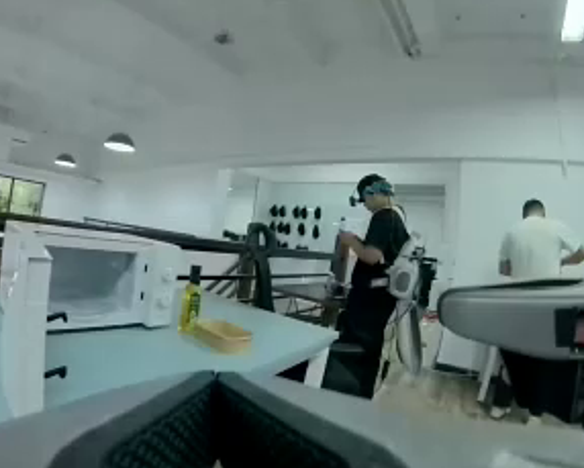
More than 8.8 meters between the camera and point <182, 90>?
no
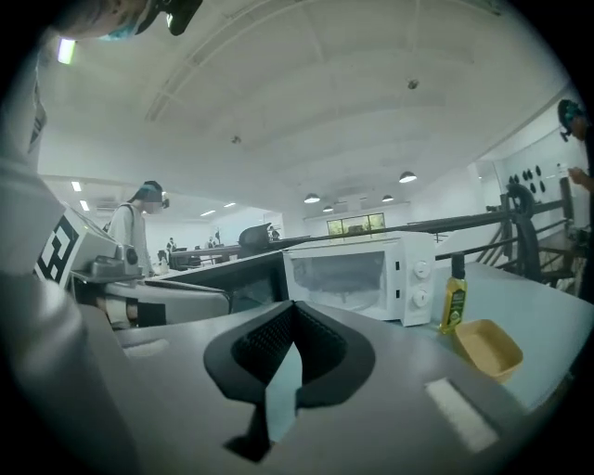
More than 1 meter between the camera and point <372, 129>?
yes
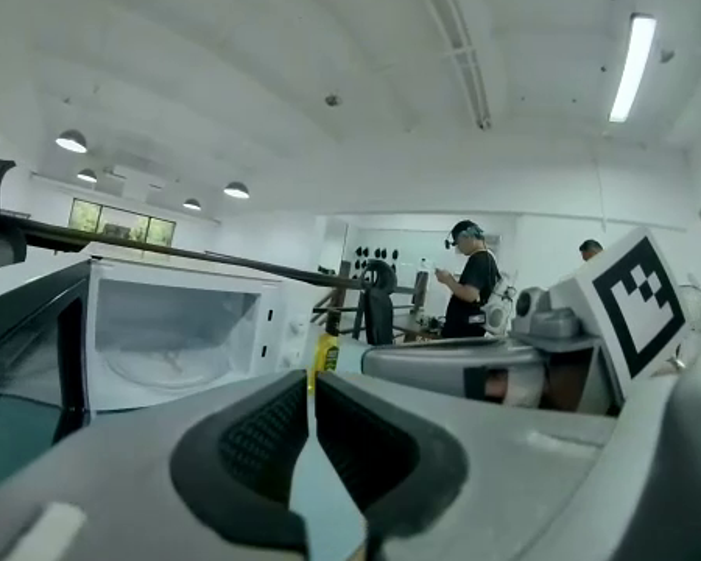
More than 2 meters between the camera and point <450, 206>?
yes
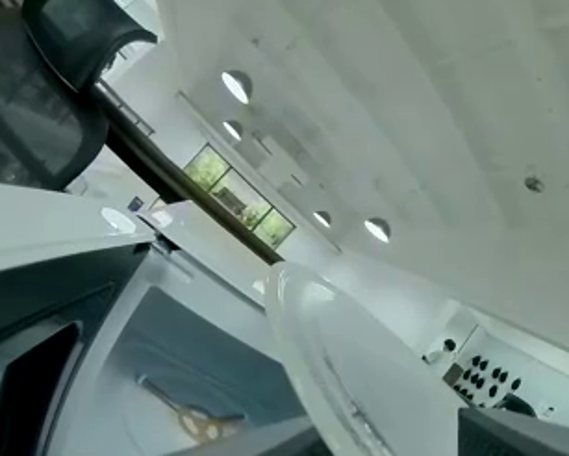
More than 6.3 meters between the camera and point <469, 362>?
no
